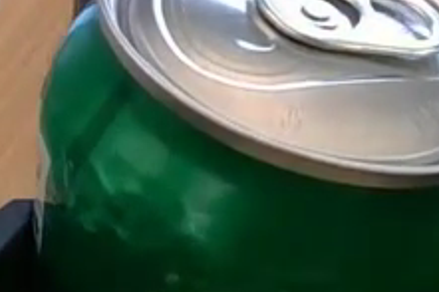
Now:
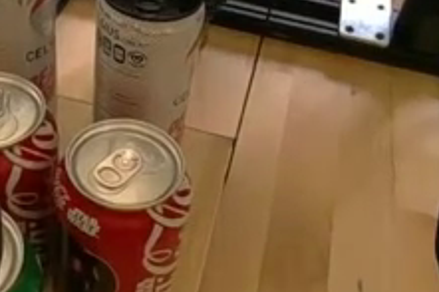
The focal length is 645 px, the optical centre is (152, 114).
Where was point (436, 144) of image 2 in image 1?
out of view
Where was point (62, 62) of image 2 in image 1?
out of view
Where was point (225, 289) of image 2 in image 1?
out of view
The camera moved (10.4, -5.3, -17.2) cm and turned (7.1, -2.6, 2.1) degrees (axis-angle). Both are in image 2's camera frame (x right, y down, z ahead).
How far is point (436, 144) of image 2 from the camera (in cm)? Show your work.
Same point in image 1: out of view, so can't triangulate
Depth ≈ 57.3 cm
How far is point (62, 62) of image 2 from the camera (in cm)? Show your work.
Same point in image 1: out of view, so can't triangulate
Depth ≈ 60.6 cm
